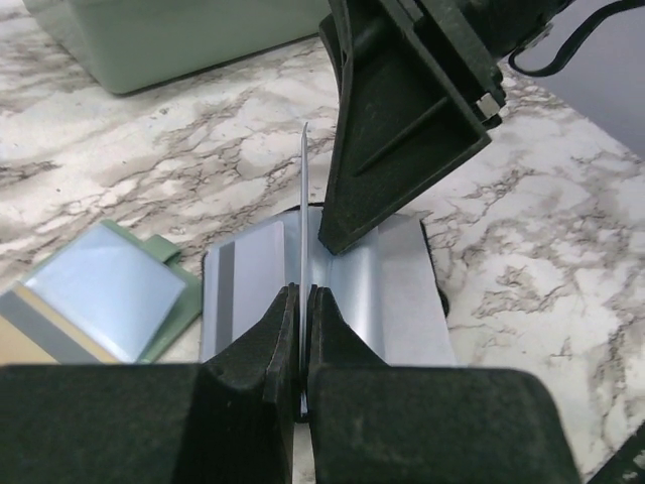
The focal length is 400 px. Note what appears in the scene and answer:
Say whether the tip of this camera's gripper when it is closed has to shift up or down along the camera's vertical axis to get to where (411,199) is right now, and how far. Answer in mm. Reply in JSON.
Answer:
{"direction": "up", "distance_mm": 39}

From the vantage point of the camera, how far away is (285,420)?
8.2cm

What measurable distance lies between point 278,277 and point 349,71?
0.310 ft

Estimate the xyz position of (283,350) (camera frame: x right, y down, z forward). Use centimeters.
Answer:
(-0.9, 2.3, 8.9)

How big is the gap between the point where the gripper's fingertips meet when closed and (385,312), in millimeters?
48

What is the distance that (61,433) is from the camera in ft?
0.101

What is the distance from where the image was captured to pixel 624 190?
0.407 meters

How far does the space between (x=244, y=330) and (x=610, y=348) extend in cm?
27.1

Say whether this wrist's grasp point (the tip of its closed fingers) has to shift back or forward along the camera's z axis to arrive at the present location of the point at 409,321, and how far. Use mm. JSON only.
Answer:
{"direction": "forward", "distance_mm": 33}

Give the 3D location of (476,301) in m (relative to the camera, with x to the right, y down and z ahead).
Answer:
(0.113, 0.041, 0.296)

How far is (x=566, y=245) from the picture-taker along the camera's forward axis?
34.6 centimetres

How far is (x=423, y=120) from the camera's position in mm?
161

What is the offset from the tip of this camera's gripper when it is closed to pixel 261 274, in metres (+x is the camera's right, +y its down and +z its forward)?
(-0.025, -0.005, 0.044)

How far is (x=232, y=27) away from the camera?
0.401 m

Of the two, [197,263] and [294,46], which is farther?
[294,46]

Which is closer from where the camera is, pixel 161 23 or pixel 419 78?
pixel 419 78

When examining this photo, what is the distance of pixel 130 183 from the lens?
313 millimetres

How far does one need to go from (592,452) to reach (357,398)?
289 mm

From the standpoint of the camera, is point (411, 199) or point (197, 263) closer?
point (411, 199)

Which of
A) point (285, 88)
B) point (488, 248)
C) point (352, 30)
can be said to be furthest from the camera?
point (285, 88)

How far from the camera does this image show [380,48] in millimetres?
158

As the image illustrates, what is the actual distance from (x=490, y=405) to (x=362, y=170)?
0.145 m

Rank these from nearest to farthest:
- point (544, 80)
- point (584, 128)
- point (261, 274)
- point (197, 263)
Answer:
1. point (261, 274)
2. point (197, 263)
3. point (584, 128)
4. point (544, 80)

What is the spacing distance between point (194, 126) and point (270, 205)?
0.117 metres

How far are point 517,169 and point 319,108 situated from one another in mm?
212

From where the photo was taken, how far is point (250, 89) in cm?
41.2

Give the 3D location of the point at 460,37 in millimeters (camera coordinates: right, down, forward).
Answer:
(53, -82, 153)
